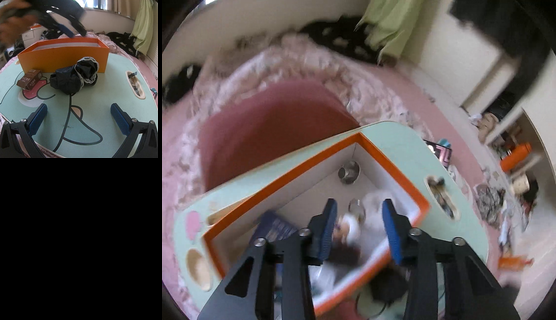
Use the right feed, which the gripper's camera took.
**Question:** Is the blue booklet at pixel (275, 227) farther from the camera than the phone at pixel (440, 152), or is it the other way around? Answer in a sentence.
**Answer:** As for the blue booklet at pixel (275, 227) and the phone at pixel (440, 152), the farther away is the phone.

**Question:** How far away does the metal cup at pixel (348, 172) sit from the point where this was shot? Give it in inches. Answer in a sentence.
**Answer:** The range from the camera to the metal cup at pixel (348, 172) is 8.7 inches.

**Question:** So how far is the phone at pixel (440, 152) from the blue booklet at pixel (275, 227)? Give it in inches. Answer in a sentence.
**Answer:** Measured point to point, the phone at pixel (440, 152) and the blue booklet at pixel (275, 227) are 20.5 inches apart.

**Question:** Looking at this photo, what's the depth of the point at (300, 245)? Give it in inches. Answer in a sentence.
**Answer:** The camera sees the point at (300, 245) at a depth of 2.5 inches.

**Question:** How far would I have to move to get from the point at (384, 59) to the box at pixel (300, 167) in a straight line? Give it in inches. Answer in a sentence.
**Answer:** The distance separating the point at (384, 59) and the box at pixel (300, 167) is roughly 40.5 inches.

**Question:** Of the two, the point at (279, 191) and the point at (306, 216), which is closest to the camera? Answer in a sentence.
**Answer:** From the camera's viewpoint, the closer of the point at (279, 191) and the point at (306, 216) is the point at (279, 191).

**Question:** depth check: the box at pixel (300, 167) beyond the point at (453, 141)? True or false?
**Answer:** false

